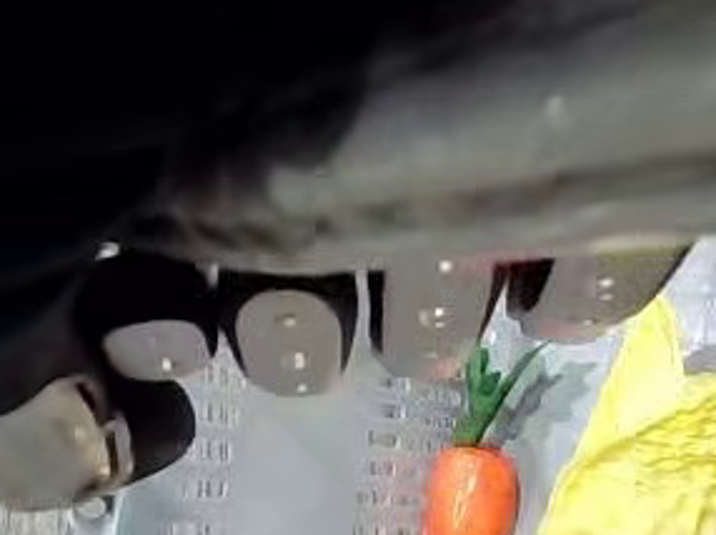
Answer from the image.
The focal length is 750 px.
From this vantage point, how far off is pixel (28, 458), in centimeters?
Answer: About 8.9 cm.
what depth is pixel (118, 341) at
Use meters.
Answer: I'd estimate 0.093 m.
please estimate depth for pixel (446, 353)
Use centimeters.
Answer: That's 10.2 cm.
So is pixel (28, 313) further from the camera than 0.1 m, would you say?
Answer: Nope.
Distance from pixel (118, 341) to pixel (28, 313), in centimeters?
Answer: My estimate is 2.0 cm.
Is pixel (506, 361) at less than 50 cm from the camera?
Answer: Yep.
